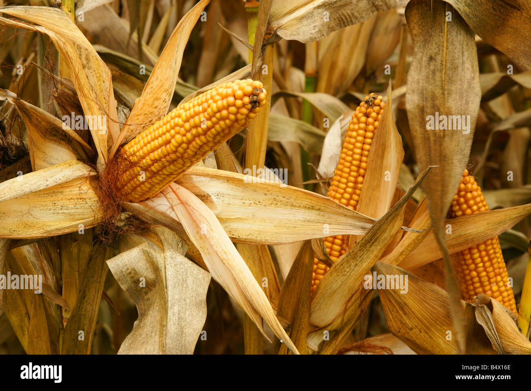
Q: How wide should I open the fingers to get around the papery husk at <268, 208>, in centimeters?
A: Around 5.0 cm across.
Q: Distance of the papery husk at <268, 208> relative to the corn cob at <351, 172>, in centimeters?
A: I get 8.7 cm.
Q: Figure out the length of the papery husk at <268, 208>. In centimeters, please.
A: around 17.6 cm
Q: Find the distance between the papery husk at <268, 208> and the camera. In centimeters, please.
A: Roughly 53.4 cm from the viewpoint.
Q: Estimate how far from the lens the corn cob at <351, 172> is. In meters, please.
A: Around 0.574 m.
